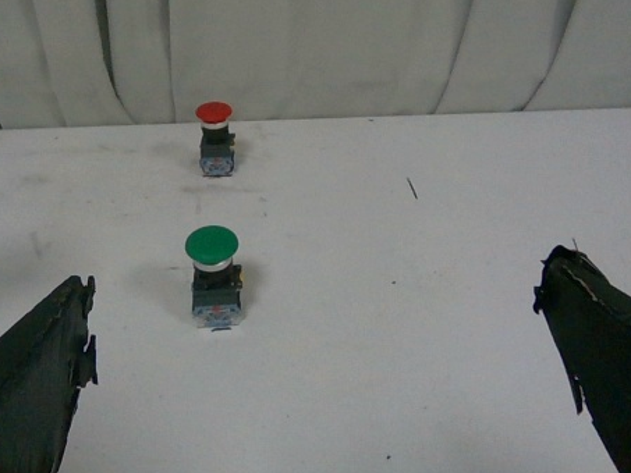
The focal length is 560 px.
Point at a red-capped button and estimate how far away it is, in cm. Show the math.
Pixel: (215, 111)
Opposite edges: (195, 112), (231, 112)
Apparent size = 231 - 195 = 36 px
Actual size ≈ 3.8 cm
Depth = focal length · actual size / apparent size = 560 · 3.8 / 36 = 59.1 cm
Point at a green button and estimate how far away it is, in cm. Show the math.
Pixel: (212, 245)
Opposite edges: (185, 245), (237, 245)
Apparent size = 237 - 185 = 52 px
Actual size ≈ 3.7 cm
Depth = focal length · actual size / apparent size = 560 · 3.7 / 52 = 39.8 cm
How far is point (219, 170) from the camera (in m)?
0.601
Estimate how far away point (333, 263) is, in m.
0.487
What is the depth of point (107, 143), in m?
0.679
